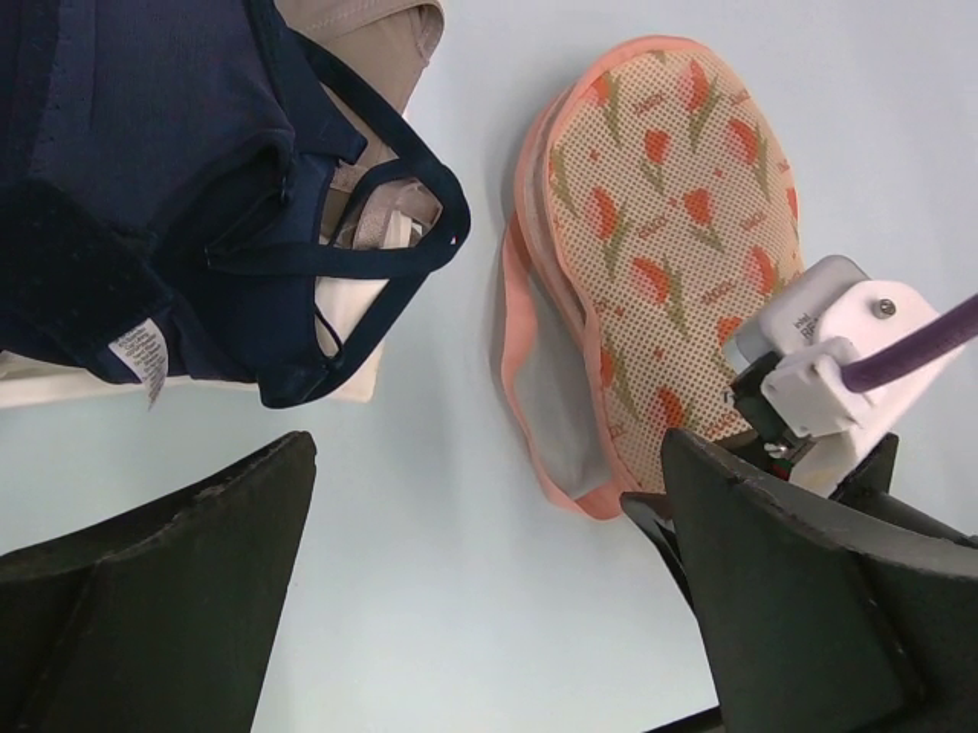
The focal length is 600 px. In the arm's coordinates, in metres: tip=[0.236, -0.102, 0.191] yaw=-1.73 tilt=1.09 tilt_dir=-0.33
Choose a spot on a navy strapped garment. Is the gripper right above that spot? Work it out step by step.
Navy strapped garment: at (155, 184)
Where the gripper would land: (390, 463)
Offset right in the picture ≈ -0.092 m
Offset up in the picture ≈ 0.079 m
Picture right, in the arm's axes = (cos(yaw), sin(yaw)) = (cos(-1.73), sin(-1.73)) = (-0.159, -0.987)
Picture up, in the arm's axes = (-sin(yaw), cos(yaw)) = (0.987, -0.159)
Move = offset right × picture right + offset up × picture up = -0.092 × (-0.159, -0.987) + 0.079 × (0.987, -0.159) = (0.093, 0.078) m
Goal = tip + move = (0.236, -0.102) + (0.093, 0.078) = (0.329, -0.024) m
Length of the move = √(0.093² + 0.078²) = 0.121 m
Lined up (within 0.02 m)? 0.121 ≥ 0.02, so no
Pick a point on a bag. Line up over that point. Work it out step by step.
Bag: at (673, 229)
Where the gripper would land: (390, 463)
Offset right in the picture ≈ 0.170 m
Offset up in the picture ≈ 0.145 m
Picture right, in the arm's axes = (cos(yaw), sin(yaw)) = (cos(-1.73), sin(-1.73)) = (-0.159, -0.987)
Picture up, in the arm's axes = (-sin(yaw), cos(yaw)) = (0.987, -0.159)
Move = offset right × picture right + offset up × picture up = 0.170 × (-0.159, -0.987) + 0.145 × (0.987, -0.159) = (0.116, -0.191) m
Goal = tip + move = (0.236, -0.102) + (0.116, -0.191) = (0.352, -0.293) m
Length of the move = √(0.116² + (-0.191)²) = 0.223 m
Lined up already (within 0.02 m)? 0.223 ≥ 0.02, so no
